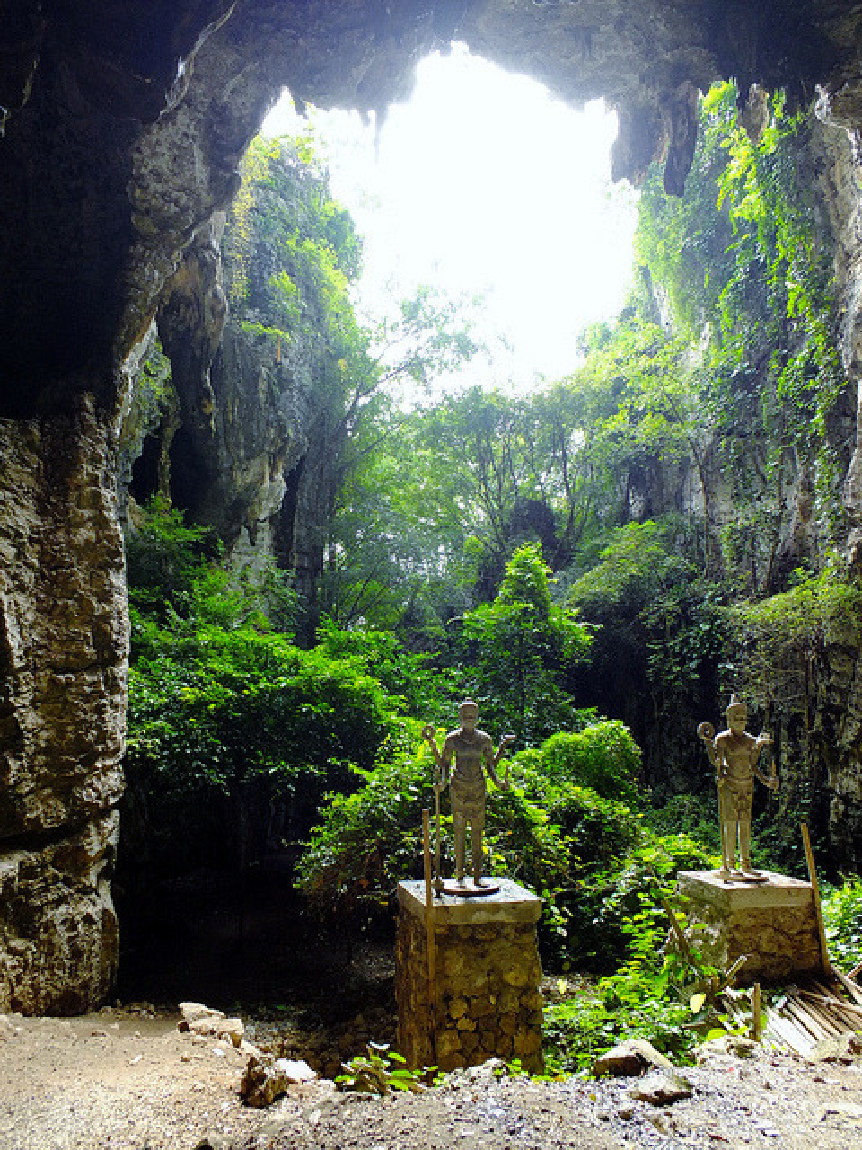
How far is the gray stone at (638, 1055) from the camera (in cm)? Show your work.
Edges: (592, 1066), (674, 1066)
Physical size ≈ 40.2 cm
Size in the image = 674 - 592 = 82 px
Focal length ≈ 640 px
Depth = focal length * physical size / size in the image = 640 * 40.2 / 82 = 313.8 cm
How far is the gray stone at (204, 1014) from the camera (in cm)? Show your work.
Edges: (179, 1018), (225, 1017)
Physical size ≈ 33.1 cm
Size in the image = sqrt((225 - 179)^2 + (1018 - 1017)^2) = 46 px
Depth = focal length * physical size / size in the image = 640 * 33.1 / 46 = 460.5 cm
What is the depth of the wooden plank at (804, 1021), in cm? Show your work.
Edges: (779, 1010), (834, 1010)
Physical size ≈ 33.7 cm
Size in the image = 834 - 779 = 55 px
Depth = focal length * physical size / size in the image = 640 * 33.7 / 55 = 392.1 cm
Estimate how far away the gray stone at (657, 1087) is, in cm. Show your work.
Edges: (630, 1089), (692, 1089)
Physical size ≈ 27.4 cm
Size in the image = 692 - 630 = 62 px
Depth = focal length * physical size / size in the image = 640 * 27.4 / 62 = 282.8 cm
